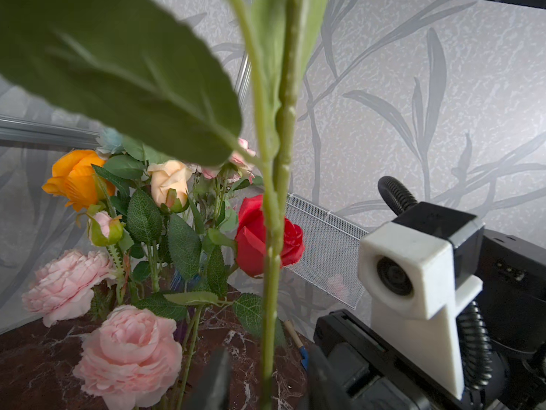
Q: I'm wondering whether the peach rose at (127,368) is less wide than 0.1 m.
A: yes
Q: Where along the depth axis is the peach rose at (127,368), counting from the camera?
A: about 0.184 m
